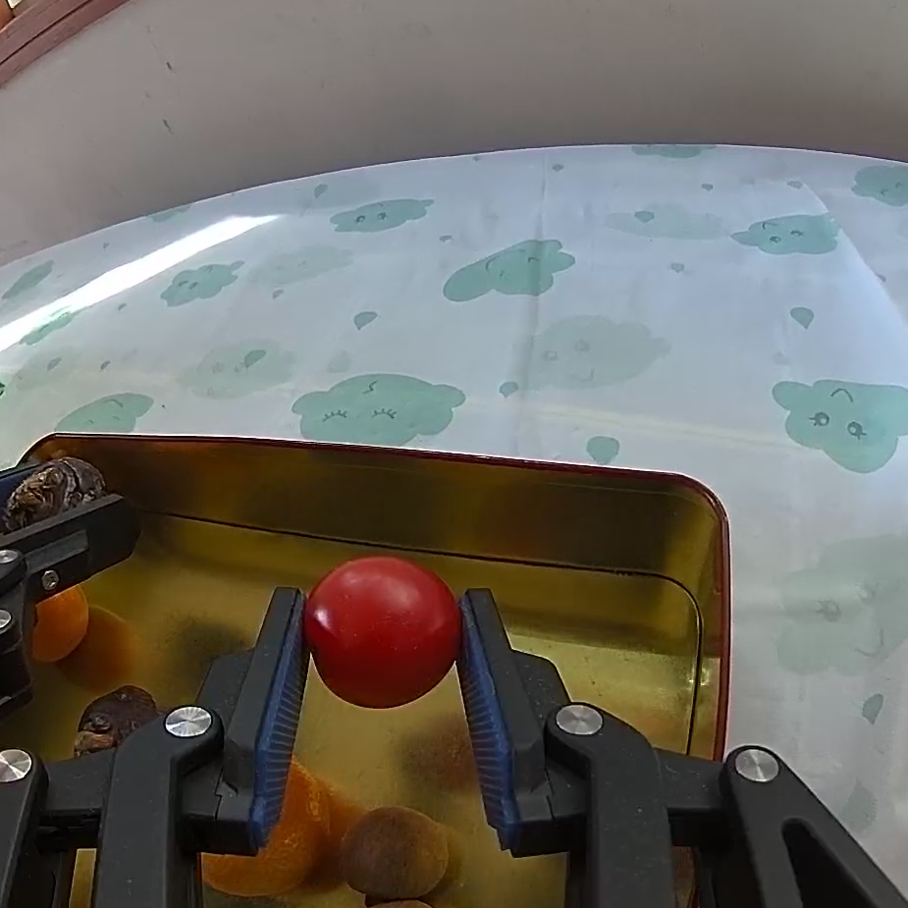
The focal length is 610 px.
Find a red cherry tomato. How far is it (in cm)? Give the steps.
Position in the image: (382, 624)
Edge pixels: (304, 632), (459, 632)
Apparent size = 459 - 304 = 155 px
Real size ≈ 2.9 cm
Depth = focal length * real size / apparent size = 610 * 2.9 / 155 = 11.4 cm
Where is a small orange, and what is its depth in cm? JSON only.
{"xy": [294, 846], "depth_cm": 11.5}
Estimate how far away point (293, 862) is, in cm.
11.5
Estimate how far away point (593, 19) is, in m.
0.366
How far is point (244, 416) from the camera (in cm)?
26.5
